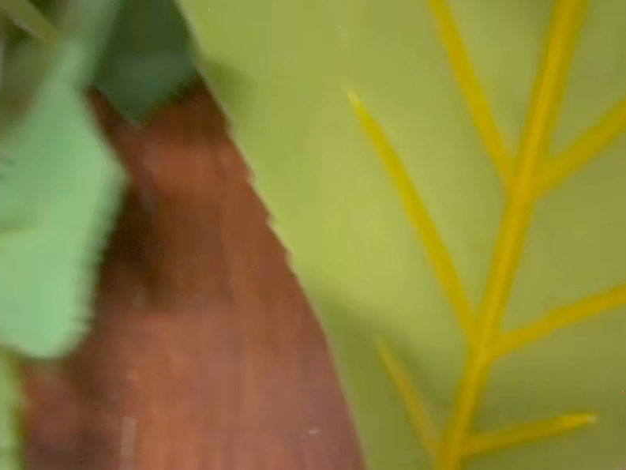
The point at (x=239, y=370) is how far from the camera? roughly 11.2cm
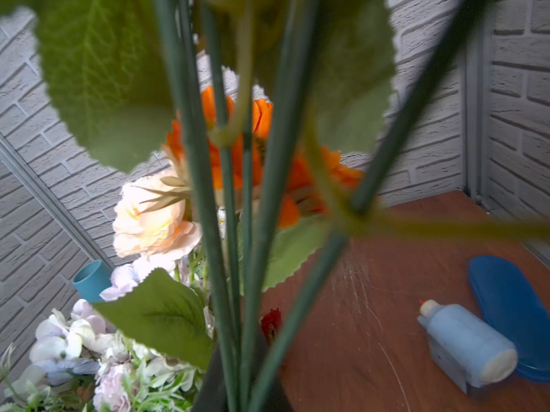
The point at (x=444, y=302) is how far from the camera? roughly 41.2cm
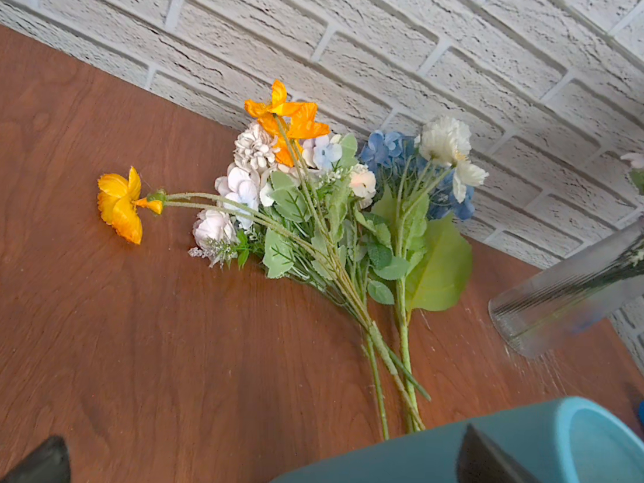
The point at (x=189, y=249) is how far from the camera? roughly 36.5cm
